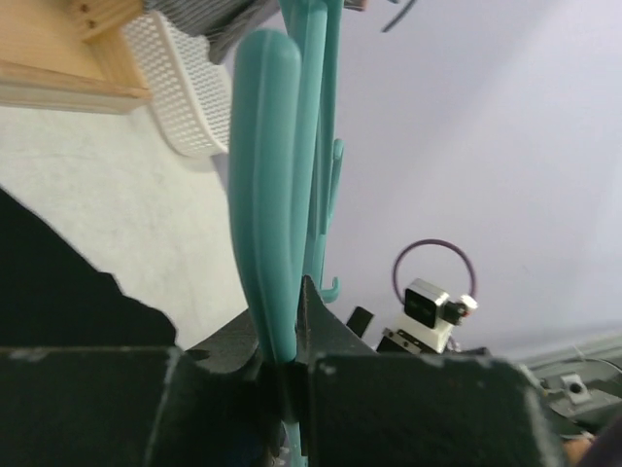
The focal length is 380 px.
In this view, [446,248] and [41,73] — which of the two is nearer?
[41,73]

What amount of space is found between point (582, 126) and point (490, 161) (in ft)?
0.590

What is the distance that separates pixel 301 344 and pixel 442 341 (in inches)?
14.60

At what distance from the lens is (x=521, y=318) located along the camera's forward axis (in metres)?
0.850

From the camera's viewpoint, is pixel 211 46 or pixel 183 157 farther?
pixel 183 157

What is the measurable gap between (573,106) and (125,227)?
0.827 metres

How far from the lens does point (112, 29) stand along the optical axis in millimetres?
503

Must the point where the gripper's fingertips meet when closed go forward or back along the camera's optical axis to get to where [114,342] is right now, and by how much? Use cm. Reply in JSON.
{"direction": "forward", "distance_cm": 24.2}

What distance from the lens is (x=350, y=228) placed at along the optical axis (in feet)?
2.821

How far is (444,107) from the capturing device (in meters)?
0.774

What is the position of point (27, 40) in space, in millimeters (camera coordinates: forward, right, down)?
(416, -309, -217)

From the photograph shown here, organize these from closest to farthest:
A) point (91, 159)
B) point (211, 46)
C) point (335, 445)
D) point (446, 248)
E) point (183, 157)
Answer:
point (335, 445) < point (91, 159) < point (211, 46) < point (183, 157) < point (446, 248)

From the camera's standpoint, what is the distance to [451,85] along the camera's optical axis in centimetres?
76.3

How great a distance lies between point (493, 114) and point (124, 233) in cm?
70.8

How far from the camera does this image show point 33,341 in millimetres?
313

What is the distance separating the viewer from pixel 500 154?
77.8cm

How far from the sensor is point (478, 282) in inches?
33.29

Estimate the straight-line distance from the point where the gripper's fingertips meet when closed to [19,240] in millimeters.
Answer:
302

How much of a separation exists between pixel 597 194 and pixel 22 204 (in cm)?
94.5

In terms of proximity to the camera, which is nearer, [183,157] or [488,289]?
[183,157]

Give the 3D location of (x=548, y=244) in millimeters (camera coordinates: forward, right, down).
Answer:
(805, 509, 14)

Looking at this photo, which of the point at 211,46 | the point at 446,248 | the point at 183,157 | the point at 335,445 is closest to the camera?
the point at 335,445

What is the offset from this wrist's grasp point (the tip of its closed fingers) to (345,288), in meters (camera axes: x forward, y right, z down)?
(0.744, 0.090, 0.101)

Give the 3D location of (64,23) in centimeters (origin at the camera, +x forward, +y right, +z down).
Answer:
(48.3, -31.3, -27.4)

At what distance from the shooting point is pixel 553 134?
754 millimetres

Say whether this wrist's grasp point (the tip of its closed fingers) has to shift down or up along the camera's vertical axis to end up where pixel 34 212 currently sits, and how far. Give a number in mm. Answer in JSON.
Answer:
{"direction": "up", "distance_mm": 40}

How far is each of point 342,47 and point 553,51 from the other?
0.403 m
